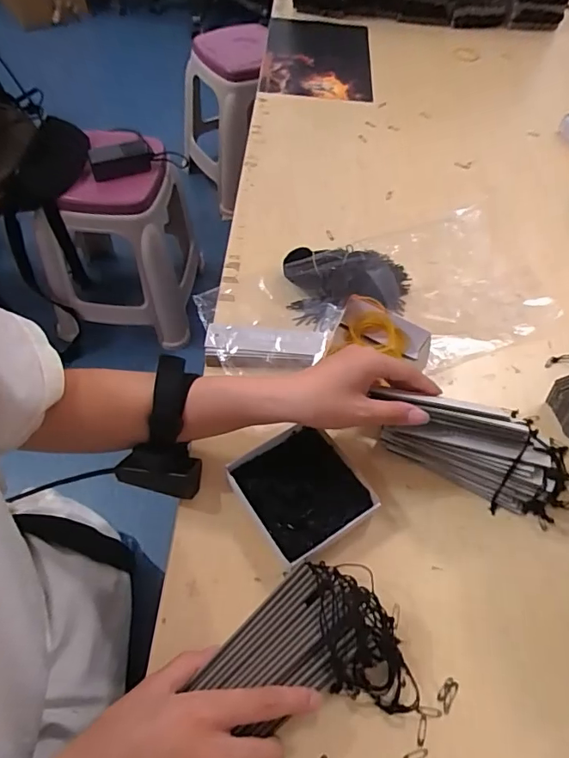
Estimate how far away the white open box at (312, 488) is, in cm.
44.1
